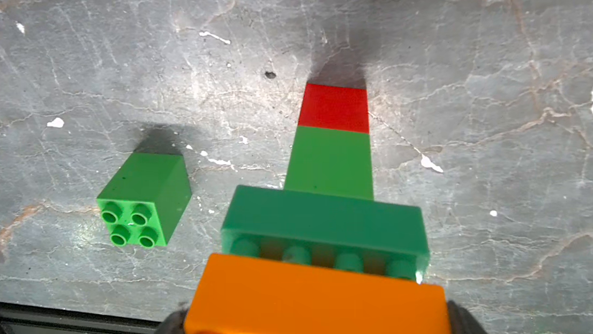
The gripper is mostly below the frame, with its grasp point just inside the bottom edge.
The separation between the fingertips and the top orange brick at x=320, y=303 measures 1.2 cm.
